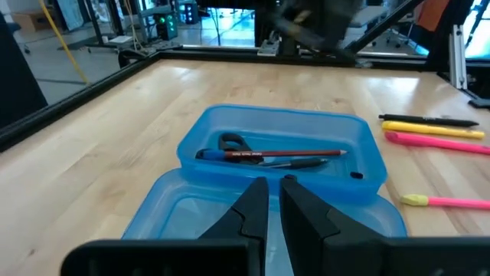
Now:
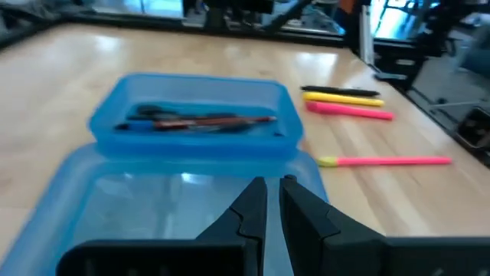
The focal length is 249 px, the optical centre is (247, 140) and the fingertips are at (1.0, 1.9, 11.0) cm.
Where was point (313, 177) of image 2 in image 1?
[395, 226]
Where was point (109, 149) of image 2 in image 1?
[191, 175]
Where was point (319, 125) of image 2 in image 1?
[402, 158]
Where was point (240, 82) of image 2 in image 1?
[316, 113]
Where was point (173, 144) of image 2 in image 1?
[244, 176]
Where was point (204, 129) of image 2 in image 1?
[274, 165]
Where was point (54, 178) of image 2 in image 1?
[147, 195]
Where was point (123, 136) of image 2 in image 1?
[201, 163]
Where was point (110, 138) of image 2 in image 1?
[192, 164]
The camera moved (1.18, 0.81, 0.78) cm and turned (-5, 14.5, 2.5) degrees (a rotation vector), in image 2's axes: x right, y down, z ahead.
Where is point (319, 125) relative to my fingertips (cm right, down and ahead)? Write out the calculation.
Same point in image 1: (402, 158)
Lens distortion: small
With the camera's turn undone = (402, 158) rotated by (5, -14.5, -2.5) degrees = (325, 131)
Disparity in x = 325 - 319 = 6 px, too small to triangulate
Estimated depth ≈ 34.9 cm
Right of the camera = (x - centre x) · depth / focal length = (319 - 247) · 34.9 / 249 = 10.1 cm
Down from the camera = (y - centre y) · depth / focal length = (125 - 140) · 34.9 / 249 = -2.1 cm
Offset = (right, down, depth) - fingertips = (10.1, -2.1, 34.9) - (1.0, 1.9, 11.0) = (9.1, -4.0, 23.9) cm
Between the fingers? no
